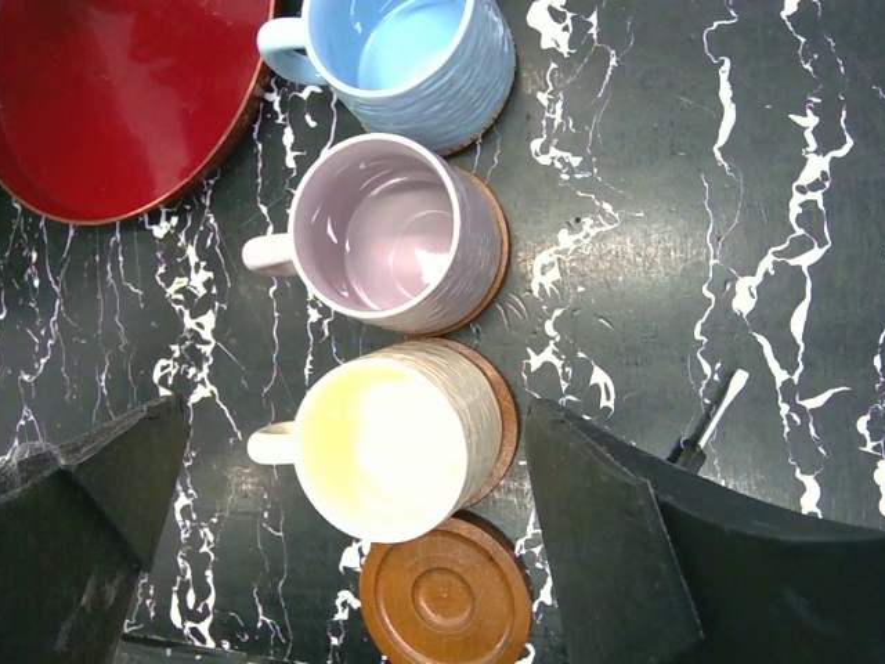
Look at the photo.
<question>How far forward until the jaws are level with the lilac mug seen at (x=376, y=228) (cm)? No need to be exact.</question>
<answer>20</answer>
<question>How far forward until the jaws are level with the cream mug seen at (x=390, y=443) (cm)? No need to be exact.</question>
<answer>8</answer>
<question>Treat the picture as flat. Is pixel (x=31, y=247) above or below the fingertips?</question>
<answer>Above</answer>
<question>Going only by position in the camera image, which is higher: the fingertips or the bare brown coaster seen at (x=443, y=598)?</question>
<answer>The fingertips</answer>
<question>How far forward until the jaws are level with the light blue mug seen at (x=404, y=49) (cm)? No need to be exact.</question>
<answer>28</answer>
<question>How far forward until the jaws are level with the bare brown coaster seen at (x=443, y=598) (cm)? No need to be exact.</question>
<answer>3</answer>
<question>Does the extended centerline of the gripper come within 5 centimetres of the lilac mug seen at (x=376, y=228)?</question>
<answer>No</answer>
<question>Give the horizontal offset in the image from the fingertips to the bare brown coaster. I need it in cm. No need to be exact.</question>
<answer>5 right</answer>
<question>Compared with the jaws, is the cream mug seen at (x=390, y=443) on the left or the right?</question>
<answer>right</answer>
